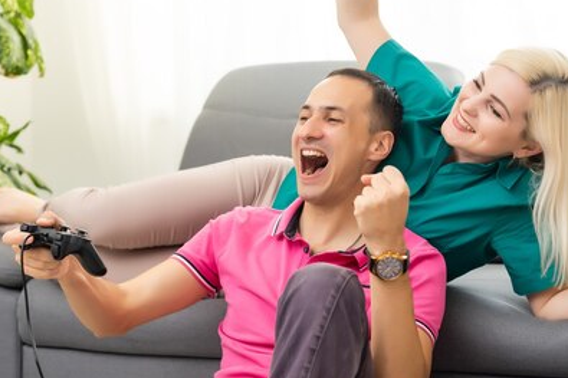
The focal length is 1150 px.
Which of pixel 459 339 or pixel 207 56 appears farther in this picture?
pixel 207 56

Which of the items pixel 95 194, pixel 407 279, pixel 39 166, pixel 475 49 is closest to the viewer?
pixel 407 279

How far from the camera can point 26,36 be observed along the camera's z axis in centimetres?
326

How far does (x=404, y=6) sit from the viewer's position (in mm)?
3288

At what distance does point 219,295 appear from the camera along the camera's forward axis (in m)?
2.31

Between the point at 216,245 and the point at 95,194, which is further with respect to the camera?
the point at 95,194

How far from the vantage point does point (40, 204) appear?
2.54 m

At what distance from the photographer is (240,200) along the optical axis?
2.39 meters

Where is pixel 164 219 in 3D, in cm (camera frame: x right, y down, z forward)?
(-25, 6, 235)

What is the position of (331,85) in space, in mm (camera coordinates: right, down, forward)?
(78, -170, 1892)

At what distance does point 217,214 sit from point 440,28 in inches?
45.7

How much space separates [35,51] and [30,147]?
731mm

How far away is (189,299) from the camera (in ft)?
6.29

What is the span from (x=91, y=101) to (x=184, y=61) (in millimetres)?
394

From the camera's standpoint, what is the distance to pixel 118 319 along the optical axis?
6.02ft

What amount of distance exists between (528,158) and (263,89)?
3.90ft

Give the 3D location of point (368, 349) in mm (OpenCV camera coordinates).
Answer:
(115, 218, 1564)

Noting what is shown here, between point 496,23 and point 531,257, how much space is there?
1.40 metres

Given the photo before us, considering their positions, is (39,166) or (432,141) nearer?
(432,141)

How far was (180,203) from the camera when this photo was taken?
2.36 metres

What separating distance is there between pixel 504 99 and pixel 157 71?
6.38ft

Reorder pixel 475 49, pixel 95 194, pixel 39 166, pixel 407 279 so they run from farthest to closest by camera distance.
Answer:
pixel 39 166 > pixel 475 49 > pixel 95 194 > pixel 407 279

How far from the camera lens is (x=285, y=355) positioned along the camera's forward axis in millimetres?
1510
